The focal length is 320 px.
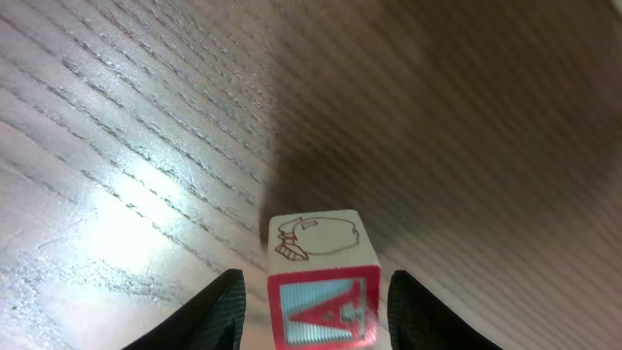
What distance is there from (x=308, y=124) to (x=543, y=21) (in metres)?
0.075

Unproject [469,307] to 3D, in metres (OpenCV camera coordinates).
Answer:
(0.066, 0.056, 0.132)

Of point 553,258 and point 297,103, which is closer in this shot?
point 297,103

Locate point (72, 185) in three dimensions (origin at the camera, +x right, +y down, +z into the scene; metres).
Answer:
(-0.074, 0.003, 0.096)

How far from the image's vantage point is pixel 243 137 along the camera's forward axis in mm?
96

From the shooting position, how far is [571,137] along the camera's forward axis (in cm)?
10.7

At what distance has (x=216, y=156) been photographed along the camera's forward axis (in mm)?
97

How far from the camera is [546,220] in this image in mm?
119

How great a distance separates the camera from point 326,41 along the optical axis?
88mm

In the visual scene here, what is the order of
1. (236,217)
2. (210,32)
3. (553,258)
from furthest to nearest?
(553,258) → (236,217) → (210,32)

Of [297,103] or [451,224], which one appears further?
[451,224]

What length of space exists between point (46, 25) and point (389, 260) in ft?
0.413

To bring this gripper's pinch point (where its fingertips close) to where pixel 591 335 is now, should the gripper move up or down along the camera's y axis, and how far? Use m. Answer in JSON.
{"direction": "down", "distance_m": 0.041}

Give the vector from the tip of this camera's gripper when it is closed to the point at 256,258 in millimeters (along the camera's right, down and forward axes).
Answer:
(-19, -4, 18)

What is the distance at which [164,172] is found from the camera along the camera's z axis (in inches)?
3.85

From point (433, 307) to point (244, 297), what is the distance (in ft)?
0.186

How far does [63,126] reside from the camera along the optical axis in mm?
90

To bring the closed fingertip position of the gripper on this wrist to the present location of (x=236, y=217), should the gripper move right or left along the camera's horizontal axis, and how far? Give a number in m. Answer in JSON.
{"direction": "left", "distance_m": 0.025}

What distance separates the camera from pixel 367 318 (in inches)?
3.44

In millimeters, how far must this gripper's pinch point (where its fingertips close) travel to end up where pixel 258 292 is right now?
32

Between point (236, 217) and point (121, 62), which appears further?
point (236, 217)

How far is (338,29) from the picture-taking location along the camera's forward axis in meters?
0.087

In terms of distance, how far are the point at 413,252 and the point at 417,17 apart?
0.080m

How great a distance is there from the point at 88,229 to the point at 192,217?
0.034 metres

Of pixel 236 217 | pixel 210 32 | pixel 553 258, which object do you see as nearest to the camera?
pixel 210 32

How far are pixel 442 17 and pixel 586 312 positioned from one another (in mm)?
146

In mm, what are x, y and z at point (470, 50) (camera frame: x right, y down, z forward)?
(47, -37, 93)
